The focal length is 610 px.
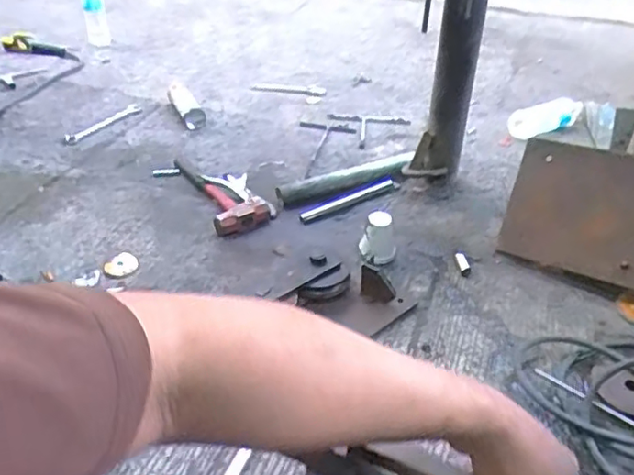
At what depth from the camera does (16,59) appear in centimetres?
228.0

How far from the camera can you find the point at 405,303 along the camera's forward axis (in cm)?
120.5

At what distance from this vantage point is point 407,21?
8.012 feet

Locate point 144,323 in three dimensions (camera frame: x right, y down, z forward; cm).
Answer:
(-8.3, 4.1, 28.9)

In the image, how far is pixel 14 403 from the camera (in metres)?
0.222

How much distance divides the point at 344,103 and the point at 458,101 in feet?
2.155

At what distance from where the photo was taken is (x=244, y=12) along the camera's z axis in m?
2.504

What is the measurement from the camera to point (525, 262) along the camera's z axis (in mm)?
1295

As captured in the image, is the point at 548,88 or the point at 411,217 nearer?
the point at 411,217

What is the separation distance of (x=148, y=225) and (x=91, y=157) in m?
0.438

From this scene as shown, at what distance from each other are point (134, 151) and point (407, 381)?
5.069 ft

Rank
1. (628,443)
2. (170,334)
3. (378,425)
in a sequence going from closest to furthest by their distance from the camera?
1. (170,334)
2. (378,425)
3. (628,443)

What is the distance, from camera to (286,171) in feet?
5.289

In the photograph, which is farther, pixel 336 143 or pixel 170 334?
pixel 336 143

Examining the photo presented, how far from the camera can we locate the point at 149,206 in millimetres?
1465

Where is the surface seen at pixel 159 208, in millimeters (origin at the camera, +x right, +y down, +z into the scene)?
(-385, -71, 1477)

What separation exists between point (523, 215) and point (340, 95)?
35.92 inches

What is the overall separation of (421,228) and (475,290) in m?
0.227

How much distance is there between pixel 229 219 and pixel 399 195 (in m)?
0.425

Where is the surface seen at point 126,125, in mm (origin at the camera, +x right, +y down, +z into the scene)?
(-575, -339, 1819)

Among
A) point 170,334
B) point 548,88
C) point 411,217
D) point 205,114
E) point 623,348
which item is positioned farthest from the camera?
point 548,88

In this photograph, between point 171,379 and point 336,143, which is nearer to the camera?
point 171,379

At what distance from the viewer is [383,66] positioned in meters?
2.176
